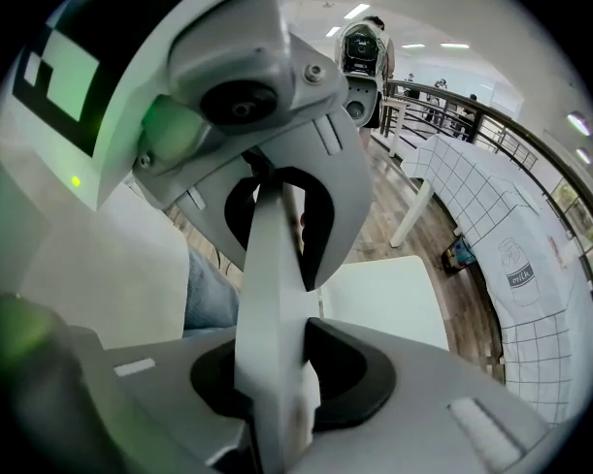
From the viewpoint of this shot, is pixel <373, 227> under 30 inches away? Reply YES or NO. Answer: NO.
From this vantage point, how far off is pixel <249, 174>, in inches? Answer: 2.9 inches.
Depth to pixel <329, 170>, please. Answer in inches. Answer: 2.8 inches.
